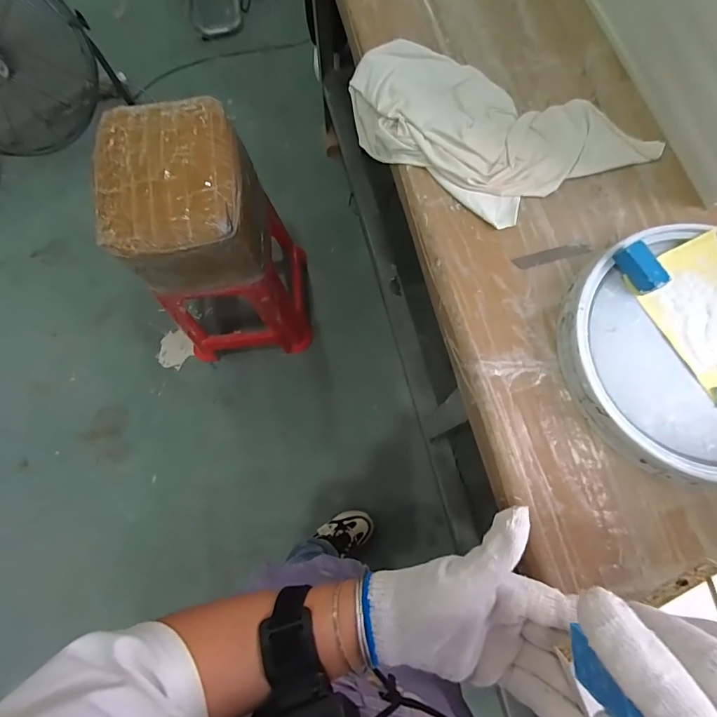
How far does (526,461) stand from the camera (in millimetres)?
462

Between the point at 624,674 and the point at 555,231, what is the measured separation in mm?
488

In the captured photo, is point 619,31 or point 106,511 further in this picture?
point 106,511

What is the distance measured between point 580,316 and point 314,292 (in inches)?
41.51

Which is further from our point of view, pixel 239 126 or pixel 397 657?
pixel 239 126

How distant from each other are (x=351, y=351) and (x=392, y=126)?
844 mm

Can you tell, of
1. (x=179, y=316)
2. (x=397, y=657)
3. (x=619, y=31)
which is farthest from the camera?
(x=179, y=316)

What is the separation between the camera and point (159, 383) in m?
1.43

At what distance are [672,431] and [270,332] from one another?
1.00m

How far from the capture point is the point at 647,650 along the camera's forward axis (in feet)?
0.57

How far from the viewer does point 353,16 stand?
644 millimetres

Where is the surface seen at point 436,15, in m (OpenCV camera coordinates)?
(0.120, -0.533, 0.642)

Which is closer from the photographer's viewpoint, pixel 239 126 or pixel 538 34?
pixel 538 34

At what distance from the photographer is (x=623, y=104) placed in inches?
23.12

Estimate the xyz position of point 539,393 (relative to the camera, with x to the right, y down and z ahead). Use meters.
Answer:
(0.209, 0.040, 0.477)

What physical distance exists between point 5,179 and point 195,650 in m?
2.67

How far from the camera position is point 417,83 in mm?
580

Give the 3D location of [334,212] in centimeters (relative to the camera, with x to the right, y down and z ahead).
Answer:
(-8.6, -53.7, 151.7)

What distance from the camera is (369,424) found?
4.298 ft

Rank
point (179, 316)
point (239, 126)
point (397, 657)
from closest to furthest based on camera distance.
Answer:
point (397, 657) → point (179, 316) → point (239, 126)

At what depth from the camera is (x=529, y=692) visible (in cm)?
27.1

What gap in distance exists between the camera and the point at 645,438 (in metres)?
0.44

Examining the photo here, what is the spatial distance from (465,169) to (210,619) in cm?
55.1
